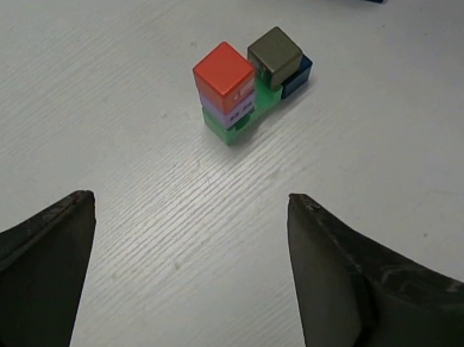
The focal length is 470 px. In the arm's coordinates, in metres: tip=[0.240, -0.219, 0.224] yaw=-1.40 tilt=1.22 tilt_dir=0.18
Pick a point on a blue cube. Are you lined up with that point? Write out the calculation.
Blue cube: pixel (298, 75)
Spot straight below the gripper: (210, 267)
Gap right in the picture ~ 0.068 m
Gap up in the picture ~ 0.141 m
Picture right, in the arm's axes = (cos(yaw), sin(yaw)) = (cos(-1.40), sin(-1.40)) = (0.170, -0.985)
Picture up, in the arm's axes = (-sin(yaw), cos(yaw)) = (0.985, 0.170)
Move = gap right * picture right + gap up * picture up = 0.068 * (0.170, -0.985) + 0.141 * (0.985, 0.170) = (0.150, -0.043) m
Goal = tip + move = (0.240, -0.219) + (0.150, -0.043) = (0.390, -0.262) m
Distance to move = sqrt(0.150**2 + (-0.043)**2) = 0.156 m
Lined up (within 0.02 m)? 0.156 >= 0.02, so no
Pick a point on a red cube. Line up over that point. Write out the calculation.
Red cube: pixel (224, 71)
Spot straight below the gripper: (210, 267)
Gap right in the picture ~ 0.011 m
Gap up in the picture ~ 0.114 m
Picture right, in the arm's axes = (cos(yaw), sin(yaw)) = (cos(-1.40), sin(-1.40)) = (0.170, -0.985)
Picture up, in the arm's axes = (-sin(yaw), cos(yaw)) = (0.985, 0.170)
Move = gap right * picture right + gap up * picture up = 0.011 * (0.170, -0.985) + 0.114 * (0.985, 0.170) = (0.114, 0.009) m
Goal = tip + move = (0.240, -0.219) + (0.114, 0.009) = (0.354, -0.210) m
Distance to move = sqrt(0.114**2 + 0.009**2) = 0.114 m
Lined up before moving (within 0.02 m)? 0.114 >= 0.02, so no
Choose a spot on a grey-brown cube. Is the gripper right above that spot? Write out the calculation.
Grey-brown cube: pixel (275, 51)
Spot straight below the gripper: (210, 267)
Gap right in the picture ~ 0.048 m
Gap up in the picture ~ 0.145 m
Picture right, in the arm's axes = (cos(yaw), sin(yaw)) = (cos(-1.40), sin(-1.40)) = (0.170, -0.985)
Picture up, in the arm's axes = (-sin(yaw), cos(yaw)) = (0.985, 0.170)
Move = gap right * picture right + gap up * picture up = 0.048 * (0.170, -0.985) + 0.145 * (0.985, 0.170) = (0.151, -0.023) m
Goal = tip + move = (0.240, -0.219) + (0.151, -0.023) = (0.391, -0.242) m
Distance to move = sqrt(0.151**2 + (-0.023)**2) = 0.153 m
Lined up (within 0.02 m)? 0.153 >= 0.02, so no
